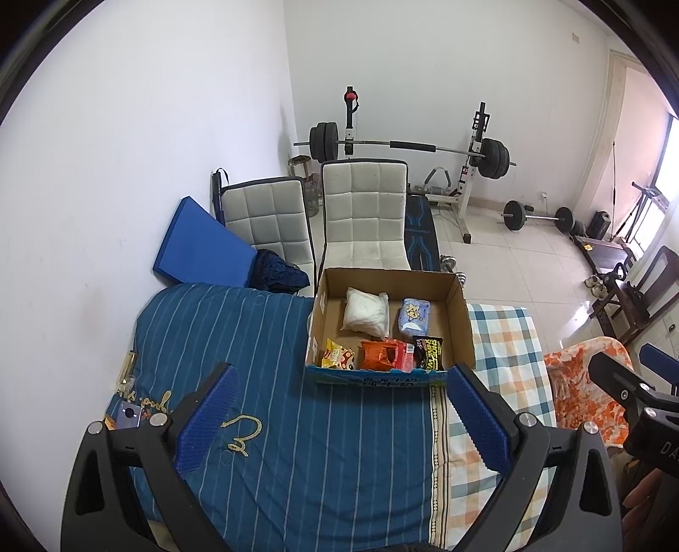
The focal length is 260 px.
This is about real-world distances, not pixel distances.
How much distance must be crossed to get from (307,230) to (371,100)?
4.563 feet

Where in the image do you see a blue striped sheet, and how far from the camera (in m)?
(296, 445), 0.452 m

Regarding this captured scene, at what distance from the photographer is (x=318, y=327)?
22.33 inches

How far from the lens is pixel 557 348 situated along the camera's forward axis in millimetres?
1253

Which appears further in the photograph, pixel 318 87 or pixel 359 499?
pixel 318 87

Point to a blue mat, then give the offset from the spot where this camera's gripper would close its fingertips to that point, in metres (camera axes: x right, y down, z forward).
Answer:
[199, 244], offset (-0.498, -0.185, 0.669)

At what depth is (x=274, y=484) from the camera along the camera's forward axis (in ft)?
1.29

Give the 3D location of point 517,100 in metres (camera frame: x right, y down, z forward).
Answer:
(1.467, -1.566, 1.373)

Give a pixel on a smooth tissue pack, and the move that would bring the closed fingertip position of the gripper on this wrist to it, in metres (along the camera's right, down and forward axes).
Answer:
[415, 315], offset (0.172, 0.031, 0.467)

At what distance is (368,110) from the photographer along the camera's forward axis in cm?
171.5

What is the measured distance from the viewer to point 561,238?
1.98 m

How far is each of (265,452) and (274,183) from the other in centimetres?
92.3

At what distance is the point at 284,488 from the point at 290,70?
2.38 m

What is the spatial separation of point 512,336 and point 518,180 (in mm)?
2175

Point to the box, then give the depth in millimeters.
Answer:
(460, 322), 543 millimeters

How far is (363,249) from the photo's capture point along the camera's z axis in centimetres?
125.4

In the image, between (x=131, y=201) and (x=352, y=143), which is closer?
(x=131, y=201)

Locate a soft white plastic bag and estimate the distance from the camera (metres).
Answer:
[366,314], 0.583 metres

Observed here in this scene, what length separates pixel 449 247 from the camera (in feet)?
6.11

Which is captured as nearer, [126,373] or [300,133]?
[126,373]

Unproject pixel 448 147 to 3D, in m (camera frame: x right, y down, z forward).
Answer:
(0.905, -1.197, 1.853)

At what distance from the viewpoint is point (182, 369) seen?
534mm
